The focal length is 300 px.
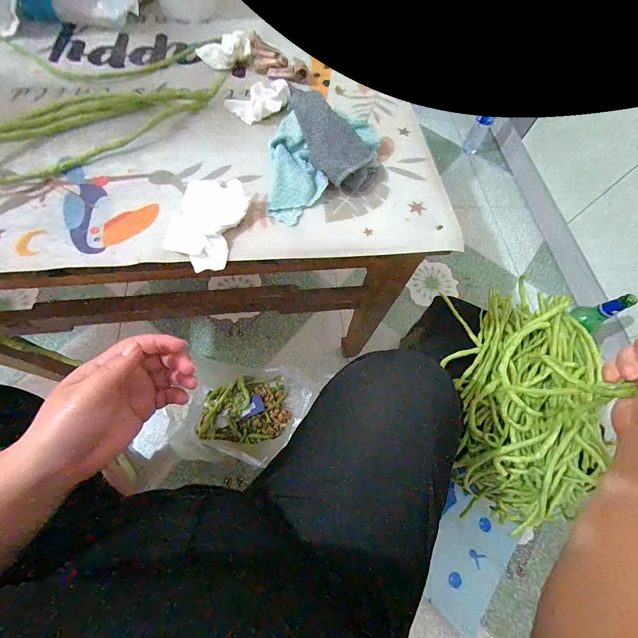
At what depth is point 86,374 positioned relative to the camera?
0.727ft

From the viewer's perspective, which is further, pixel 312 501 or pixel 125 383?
pixel 312 501

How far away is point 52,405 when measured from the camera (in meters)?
0.21

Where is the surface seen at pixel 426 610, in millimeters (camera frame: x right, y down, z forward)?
(220, 598, 614)

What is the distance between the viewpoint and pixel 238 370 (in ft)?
2.54

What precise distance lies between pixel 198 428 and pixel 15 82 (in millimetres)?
703

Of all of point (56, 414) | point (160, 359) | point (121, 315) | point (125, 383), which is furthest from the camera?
point (121, 315)

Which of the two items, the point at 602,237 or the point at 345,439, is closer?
the point at 345,439

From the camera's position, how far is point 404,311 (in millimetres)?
899

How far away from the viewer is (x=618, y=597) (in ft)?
0.74

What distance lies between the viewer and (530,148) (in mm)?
1097

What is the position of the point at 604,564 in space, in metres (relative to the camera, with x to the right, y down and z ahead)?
(0.227, 0.195, 0.238)

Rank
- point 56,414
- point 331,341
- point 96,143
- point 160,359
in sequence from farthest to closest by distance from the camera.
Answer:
point 331,341 > point 96,143 > point 160,359 > point 56,414

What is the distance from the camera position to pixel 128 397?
0.24 m

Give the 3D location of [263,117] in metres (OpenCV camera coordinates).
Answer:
(-0.072, -0.263, 0.391)

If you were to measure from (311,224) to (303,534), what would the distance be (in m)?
0.35

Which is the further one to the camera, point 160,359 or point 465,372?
point 465,372

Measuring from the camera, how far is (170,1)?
1.501ft

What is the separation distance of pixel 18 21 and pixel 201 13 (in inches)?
10.02

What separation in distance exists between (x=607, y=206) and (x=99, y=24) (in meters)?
1.21

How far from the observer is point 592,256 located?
2.952 feet

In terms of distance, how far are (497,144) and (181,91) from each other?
1.31 metres

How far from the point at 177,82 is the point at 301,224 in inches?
11.60
